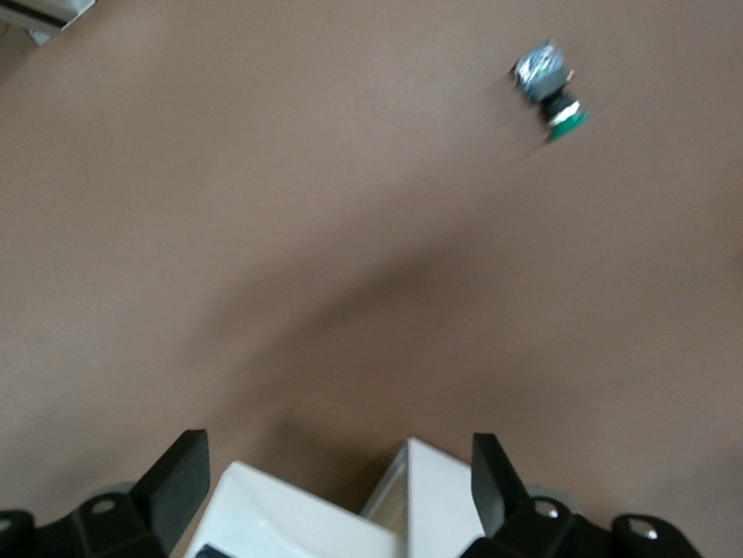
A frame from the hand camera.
### My hand camera: how far up or down to the green button @ <552, 92> from my aim? No need to be exact. Answer in a sentence.
The TCP, moving up or down in the tool frame to center on the green button @ <552, 92>, needs to go 20 cm up.

### What side-to-side motion aligns the claw with the green button @ <552, 92>? No need to be exact. Answer in a sentence.
The side offset from the fingertips to the green button @ <552, 92> works out to 17 cm to the right.

### how much further forward from fingertips to the green button @ <552, 92>
No need to be exact. Answer in a sentence.
The axial distance from the jaws to the green button @ <552, 92> is 26 cm.

